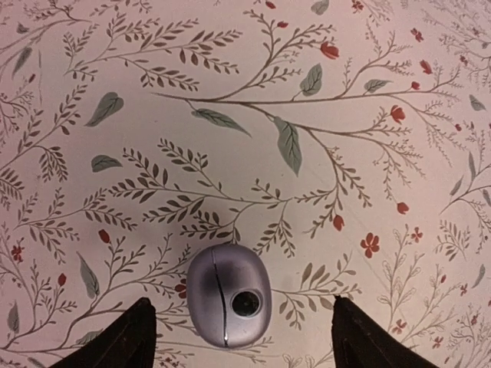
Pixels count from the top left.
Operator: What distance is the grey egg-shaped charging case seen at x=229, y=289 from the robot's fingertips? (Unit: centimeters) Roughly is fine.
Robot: 4 centimeters.
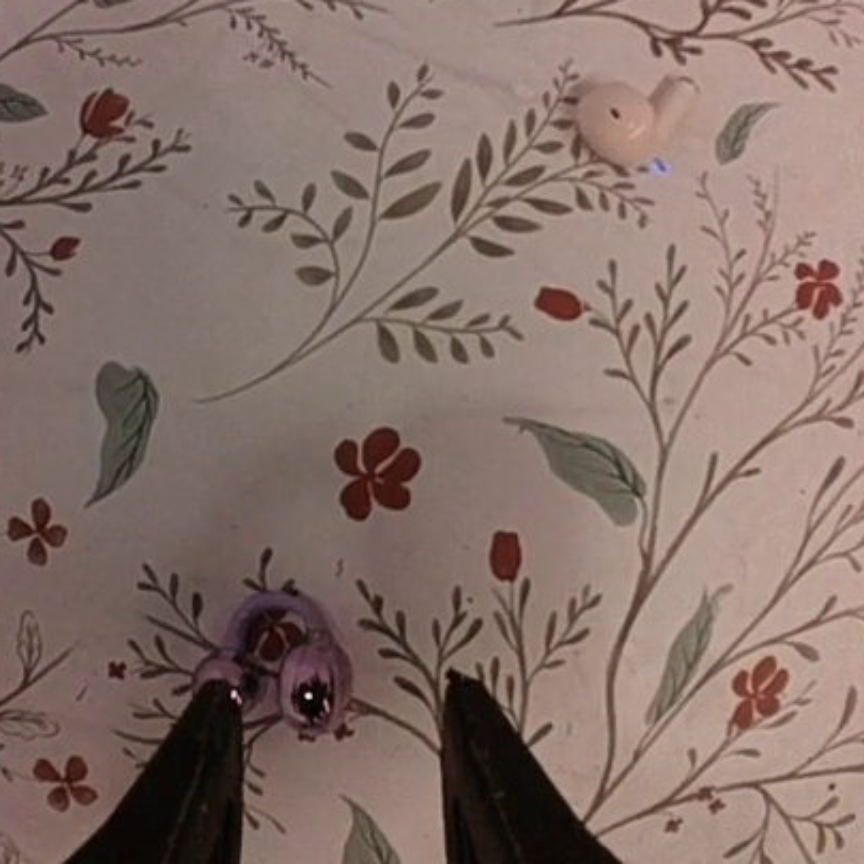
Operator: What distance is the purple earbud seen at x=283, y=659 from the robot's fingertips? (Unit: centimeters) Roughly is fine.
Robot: 4 centimeters.
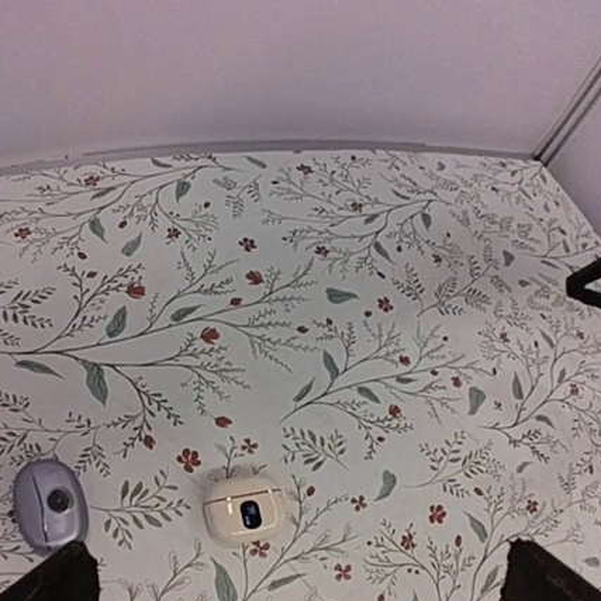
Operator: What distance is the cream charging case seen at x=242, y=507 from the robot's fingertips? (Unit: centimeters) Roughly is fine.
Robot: 21 centimeters.
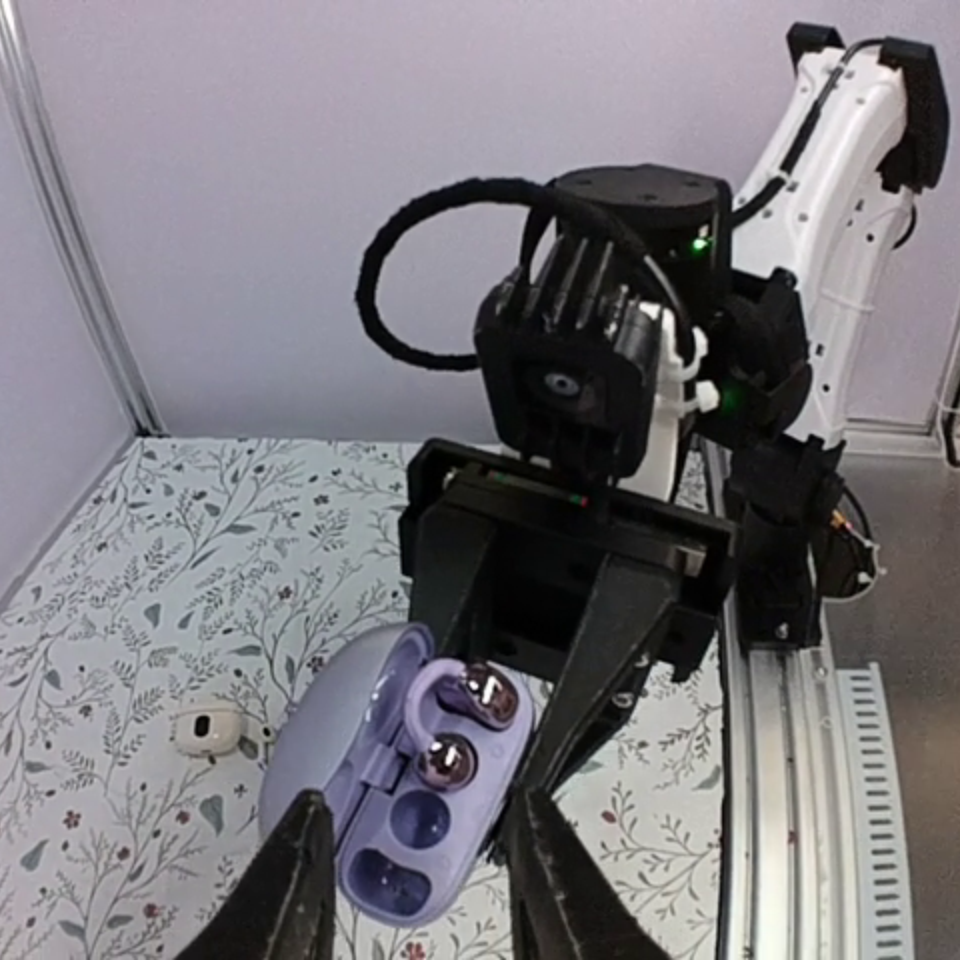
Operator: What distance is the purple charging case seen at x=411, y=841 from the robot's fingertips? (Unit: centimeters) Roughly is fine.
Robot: 5 centimeters.
